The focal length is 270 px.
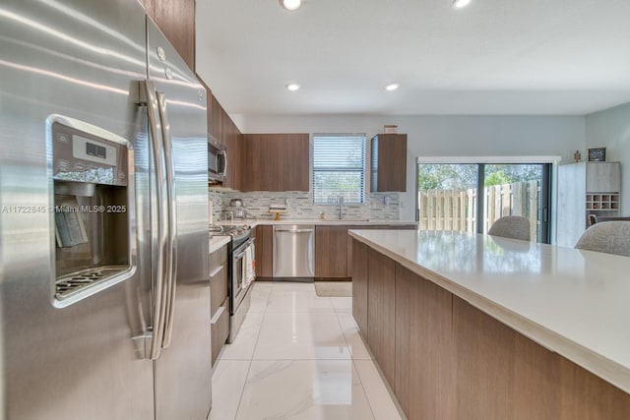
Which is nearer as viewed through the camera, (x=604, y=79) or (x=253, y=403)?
(x=253, y=403)

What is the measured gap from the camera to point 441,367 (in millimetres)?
1053

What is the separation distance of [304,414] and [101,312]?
1315 millimetres

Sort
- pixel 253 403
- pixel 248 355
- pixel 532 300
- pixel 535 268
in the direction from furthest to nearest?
pixel 248 355
pixel 253 403
pixel 535 268
pixel 532 300

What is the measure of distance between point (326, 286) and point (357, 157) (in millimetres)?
2234

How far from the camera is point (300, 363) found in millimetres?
1979

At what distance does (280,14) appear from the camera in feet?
6.94

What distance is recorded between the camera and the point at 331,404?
5.19 feet

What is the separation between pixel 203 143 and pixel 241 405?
58.3 inches

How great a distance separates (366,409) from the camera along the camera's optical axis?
1.54m

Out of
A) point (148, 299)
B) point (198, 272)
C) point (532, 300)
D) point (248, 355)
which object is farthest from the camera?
point (248, 355)

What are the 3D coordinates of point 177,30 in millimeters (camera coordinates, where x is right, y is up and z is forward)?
(-652, 851, 1293)

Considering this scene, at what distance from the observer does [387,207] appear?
470 cm

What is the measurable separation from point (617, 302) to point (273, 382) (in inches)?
68.8

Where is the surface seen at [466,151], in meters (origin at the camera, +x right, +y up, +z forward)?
(2.59, 1.00, 4.66)

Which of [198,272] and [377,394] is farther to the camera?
[377,394]

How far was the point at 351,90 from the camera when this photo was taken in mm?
3562

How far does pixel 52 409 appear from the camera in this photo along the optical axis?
1.64ft

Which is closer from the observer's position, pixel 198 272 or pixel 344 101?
pixel 198 272

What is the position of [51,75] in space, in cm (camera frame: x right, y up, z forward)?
(-49, 25, 51)

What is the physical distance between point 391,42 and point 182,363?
2.83 m

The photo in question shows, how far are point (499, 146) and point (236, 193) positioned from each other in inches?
180

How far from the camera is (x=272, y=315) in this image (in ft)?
9.32
